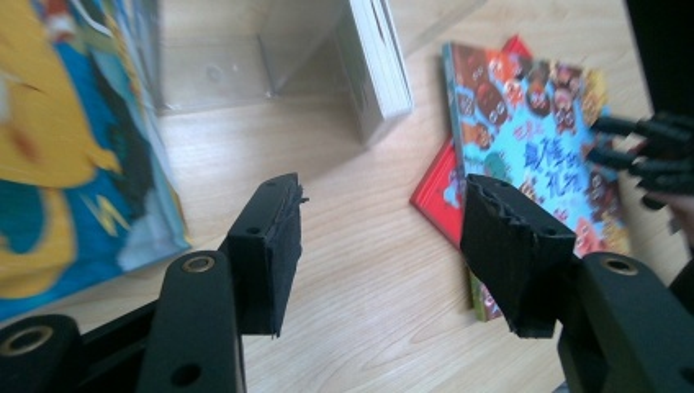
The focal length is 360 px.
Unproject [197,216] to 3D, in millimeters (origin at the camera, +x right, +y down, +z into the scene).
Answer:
(-98, 13, 231)

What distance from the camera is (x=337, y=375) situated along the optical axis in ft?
0.868

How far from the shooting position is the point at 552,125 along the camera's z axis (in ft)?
1.282

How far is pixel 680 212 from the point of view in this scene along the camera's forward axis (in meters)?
0.411

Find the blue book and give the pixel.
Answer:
(72, 148)

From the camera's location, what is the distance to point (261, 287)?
7.7 centimetres

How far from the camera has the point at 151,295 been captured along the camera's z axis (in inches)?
8.44

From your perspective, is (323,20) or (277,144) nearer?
(323,20)

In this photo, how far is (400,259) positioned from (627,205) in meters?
0.393

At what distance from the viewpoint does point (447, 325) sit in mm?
318

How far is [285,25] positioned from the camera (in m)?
0.226

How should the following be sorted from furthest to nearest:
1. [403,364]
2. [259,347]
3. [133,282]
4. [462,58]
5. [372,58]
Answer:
[462,58] > [403,364] > [259,347] > [133,282] > [372,58]

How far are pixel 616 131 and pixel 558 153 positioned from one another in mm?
82

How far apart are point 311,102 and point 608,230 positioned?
38.7cm

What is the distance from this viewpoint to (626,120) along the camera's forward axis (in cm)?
40.4

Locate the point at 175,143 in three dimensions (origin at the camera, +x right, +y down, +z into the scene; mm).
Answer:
(-111, -35, 230)

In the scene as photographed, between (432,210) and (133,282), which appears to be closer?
(133,282)

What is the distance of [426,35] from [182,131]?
0.566 ft
